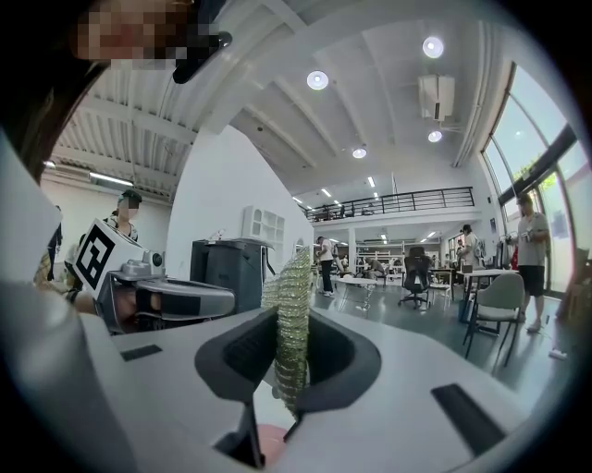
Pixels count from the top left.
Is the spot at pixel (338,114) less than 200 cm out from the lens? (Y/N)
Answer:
N
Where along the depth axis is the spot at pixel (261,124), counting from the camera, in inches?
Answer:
170.5 in
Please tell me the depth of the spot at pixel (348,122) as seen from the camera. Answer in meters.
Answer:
4.282 m
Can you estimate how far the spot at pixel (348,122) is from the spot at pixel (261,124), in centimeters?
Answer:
337.7 cm
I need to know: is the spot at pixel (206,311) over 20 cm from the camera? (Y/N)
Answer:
N
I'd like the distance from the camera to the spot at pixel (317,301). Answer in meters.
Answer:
2.861 m
